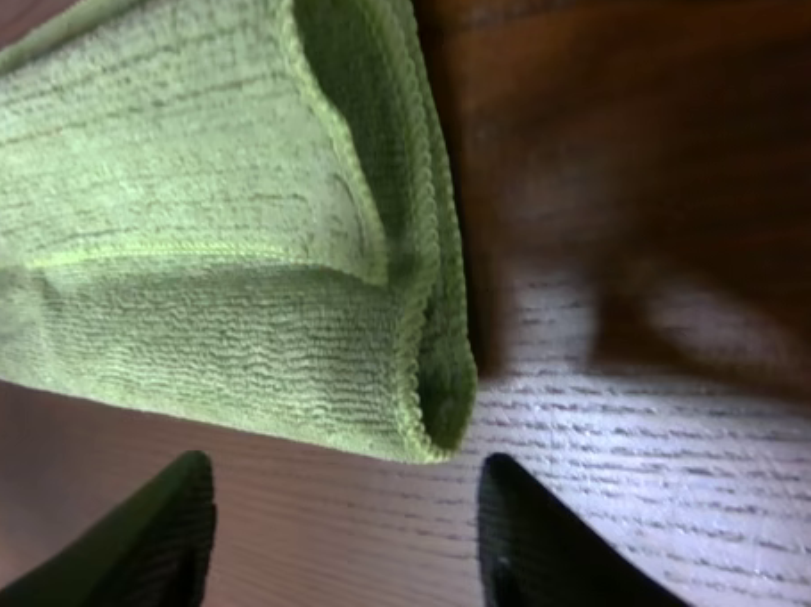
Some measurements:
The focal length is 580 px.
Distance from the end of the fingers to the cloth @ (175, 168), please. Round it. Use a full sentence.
Measured at the fingertips, my distance to the cloth @ (175, 168) is 3 inches.

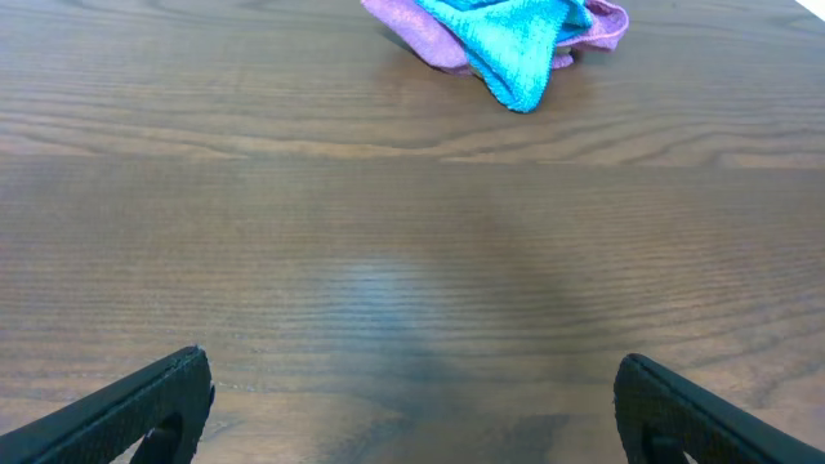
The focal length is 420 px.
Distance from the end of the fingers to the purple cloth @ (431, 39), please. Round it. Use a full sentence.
Measured at the fingertips, my distance to the purple cloth @ (431, 39) is 13 inches.

